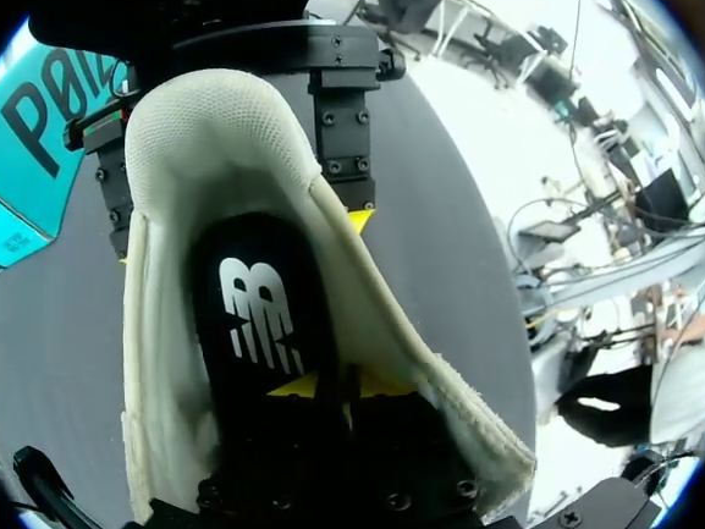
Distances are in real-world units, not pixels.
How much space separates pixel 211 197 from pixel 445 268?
0.152 meters

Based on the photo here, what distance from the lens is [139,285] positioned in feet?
0.204

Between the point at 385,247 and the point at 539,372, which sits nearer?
the point at 385,247

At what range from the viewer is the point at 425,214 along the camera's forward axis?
7.34 inches

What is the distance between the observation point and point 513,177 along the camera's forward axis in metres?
1.482

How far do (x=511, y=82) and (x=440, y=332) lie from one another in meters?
3.678

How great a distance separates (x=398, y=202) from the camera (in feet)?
0.604

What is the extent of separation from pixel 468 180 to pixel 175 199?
0.747 feet

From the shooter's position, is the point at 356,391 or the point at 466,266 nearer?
the point at 356,391

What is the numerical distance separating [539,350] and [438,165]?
0.929 metres

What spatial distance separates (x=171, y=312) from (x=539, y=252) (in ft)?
3.530

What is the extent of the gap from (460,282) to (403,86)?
234mm

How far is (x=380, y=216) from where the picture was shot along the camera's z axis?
0.176 meters

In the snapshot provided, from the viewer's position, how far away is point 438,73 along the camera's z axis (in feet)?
5.673

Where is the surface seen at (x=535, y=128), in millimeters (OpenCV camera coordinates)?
(1971, -1462, 1958)

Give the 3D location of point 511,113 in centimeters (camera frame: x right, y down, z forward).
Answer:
(159.3, -151.6, 188.2)

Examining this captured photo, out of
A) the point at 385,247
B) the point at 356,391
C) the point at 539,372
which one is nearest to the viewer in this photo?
the point at 356,391

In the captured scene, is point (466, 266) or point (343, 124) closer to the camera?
point (343, 124)

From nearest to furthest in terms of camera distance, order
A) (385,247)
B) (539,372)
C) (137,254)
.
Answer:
(137,254) < (385,247) < (539,372)

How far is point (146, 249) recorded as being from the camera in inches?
2.57

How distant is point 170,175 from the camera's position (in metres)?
0.062

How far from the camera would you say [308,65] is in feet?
0.211

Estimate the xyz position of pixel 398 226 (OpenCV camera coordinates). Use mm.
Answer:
(32, -26, 177)
